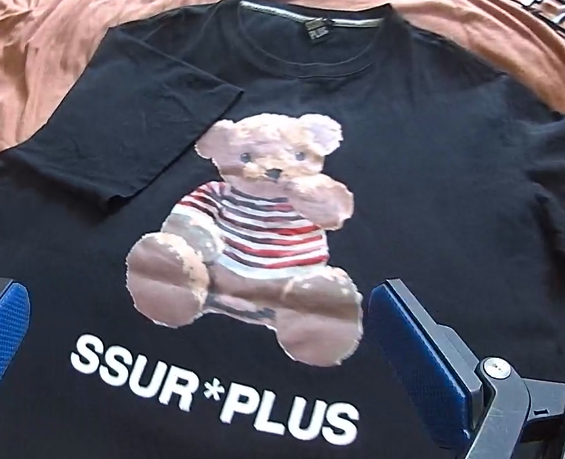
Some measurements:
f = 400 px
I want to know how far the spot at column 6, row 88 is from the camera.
~39.5 centimetres
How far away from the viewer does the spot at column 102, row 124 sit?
~34.8 centimetres
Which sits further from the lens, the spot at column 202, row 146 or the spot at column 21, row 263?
the spot at column 202, row 146
